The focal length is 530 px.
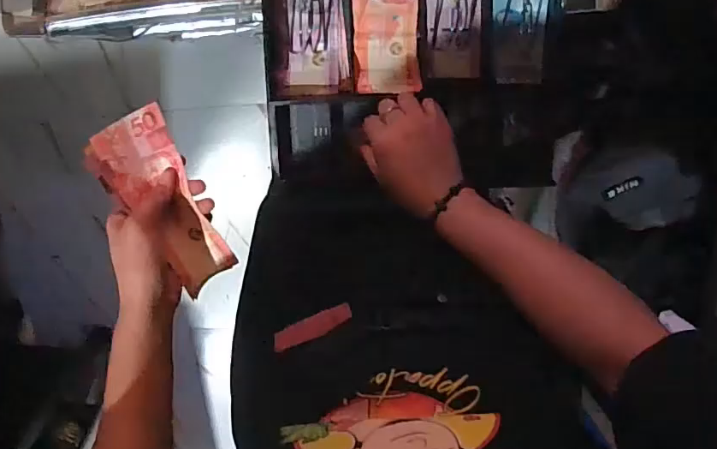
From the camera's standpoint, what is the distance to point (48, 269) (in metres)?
1.269

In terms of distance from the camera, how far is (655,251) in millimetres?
756

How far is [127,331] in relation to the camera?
0.379 m

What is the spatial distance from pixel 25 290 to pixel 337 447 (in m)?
1.377

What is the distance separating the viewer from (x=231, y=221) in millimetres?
1242

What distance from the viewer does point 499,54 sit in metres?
0.522

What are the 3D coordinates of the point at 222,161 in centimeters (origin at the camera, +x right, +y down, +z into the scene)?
(-32.2, -14.8, 121.4)

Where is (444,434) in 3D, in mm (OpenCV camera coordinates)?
(45, 108, 254)

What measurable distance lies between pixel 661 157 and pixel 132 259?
2.366 feet

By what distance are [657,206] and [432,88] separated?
435 mm

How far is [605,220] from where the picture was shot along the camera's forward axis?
2.524 feet

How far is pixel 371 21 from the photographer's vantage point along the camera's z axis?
1.650 ft

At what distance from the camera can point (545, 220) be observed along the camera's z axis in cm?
79.6

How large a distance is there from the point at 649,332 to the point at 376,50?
368 mm

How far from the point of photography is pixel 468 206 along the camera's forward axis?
0.441m

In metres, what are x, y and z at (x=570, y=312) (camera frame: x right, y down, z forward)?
(0.152, 0.064, 0.354)
